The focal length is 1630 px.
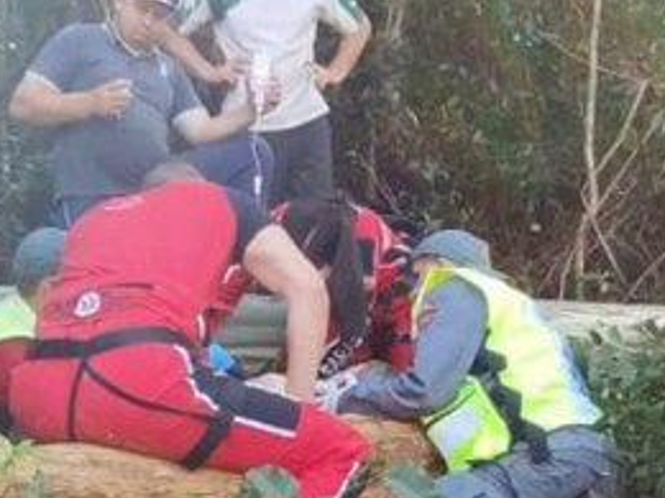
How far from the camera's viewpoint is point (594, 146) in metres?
8.44

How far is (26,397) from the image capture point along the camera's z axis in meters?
3.81

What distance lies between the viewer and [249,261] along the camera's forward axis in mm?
4256

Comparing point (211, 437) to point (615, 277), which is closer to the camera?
point (211, 437)

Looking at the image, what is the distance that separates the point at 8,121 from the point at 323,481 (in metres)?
4.35

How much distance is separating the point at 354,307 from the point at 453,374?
1.35 ft

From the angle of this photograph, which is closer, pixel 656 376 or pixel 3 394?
pixel 3 394

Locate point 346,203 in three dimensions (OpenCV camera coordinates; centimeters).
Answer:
(4, -14, 496)

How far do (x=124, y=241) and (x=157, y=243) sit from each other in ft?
0.26

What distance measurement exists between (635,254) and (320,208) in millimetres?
3743

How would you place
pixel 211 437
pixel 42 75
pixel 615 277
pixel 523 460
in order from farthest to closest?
1. pixel 615 277
2. pixel 42 75
3. pixel 523 460
4. pixel 211 437

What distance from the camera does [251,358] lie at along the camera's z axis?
16.0 feet

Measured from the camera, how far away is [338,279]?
473cm

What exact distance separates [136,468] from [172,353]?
28 cm

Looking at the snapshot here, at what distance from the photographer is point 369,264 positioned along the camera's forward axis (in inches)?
195

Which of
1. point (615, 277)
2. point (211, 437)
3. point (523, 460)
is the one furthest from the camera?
point (615, 277)

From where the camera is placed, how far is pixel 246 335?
192 inches

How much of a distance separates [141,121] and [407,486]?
2957 millimetres

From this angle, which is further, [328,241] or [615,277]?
[615,277]

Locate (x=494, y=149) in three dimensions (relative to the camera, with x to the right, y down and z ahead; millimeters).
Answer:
(848, -517, 8618)

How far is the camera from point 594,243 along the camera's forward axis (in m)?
8.17

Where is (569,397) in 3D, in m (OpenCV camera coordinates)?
(0.66, 0.42, 4.58)

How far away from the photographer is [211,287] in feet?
13.3
